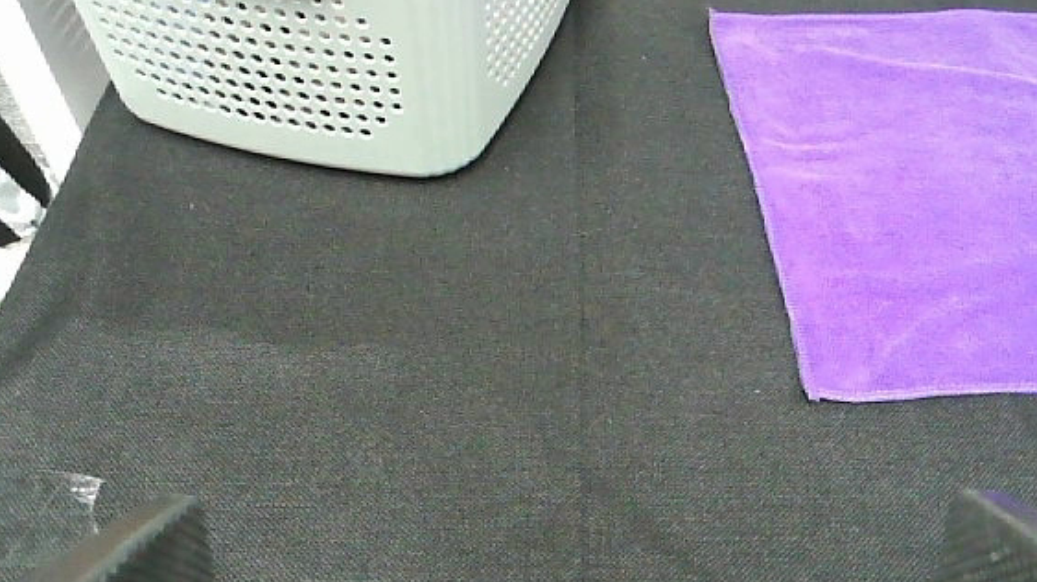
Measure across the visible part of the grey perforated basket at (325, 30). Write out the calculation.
Actual size ≈ 26.3 cm
Edge pixels: (96, 48), (547, 48)
Size in pixels = 547 - 96 = 451 px
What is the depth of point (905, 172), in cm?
54.8
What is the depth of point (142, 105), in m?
0.53
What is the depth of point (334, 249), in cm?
50.0
